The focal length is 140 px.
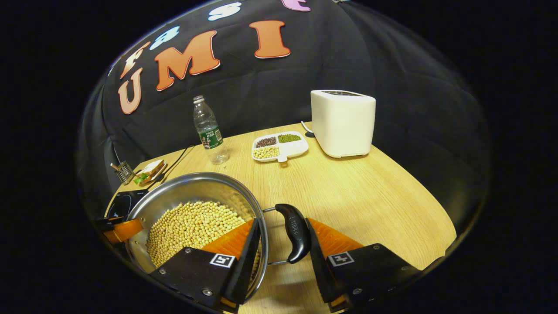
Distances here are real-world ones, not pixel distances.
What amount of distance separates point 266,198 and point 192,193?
13.8cm

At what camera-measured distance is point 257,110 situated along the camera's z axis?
0.569 m

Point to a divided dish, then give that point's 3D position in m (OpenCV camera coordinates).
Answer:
[279, 146], at (-0.003, -0.040, 0.361)

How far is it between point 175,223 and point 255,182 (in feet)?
0.632

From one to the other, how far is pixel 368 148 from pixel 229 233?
30.9 cm

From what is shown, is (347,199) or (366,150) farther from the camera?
(366,150)

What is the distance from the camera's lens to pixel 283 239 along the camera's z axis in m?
0.164

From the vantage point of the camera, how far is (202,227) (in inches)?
6.75

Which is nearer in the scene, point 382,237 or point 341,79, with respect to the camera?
point 382,237

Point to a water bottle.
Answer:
(209, 130)

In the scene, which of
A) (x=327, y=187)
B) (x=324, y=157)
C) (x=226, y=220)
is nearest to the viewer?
(x=226, y=220)

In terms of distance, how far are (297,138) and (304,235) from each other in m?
0.317

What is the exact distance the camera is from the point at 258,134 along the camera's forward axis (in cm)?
50.2

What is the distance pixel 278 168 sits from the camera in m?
0.308

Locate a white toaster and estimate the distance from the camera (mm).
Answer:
(342,122), 236 mm

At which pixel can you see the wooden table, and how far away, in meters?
[375,183], 0.214 meters

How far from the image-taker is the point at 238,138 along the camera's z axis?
516 mm

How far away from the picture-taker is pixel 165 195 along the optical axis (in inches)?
7.40

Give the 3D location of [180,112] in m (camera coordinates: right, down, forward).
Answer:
(-0.474, -0.255, 0.496)

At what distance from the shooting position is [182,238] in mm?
148

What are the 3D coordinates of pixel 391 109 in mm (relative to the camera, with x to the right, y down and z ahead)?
(582, -302, 504)
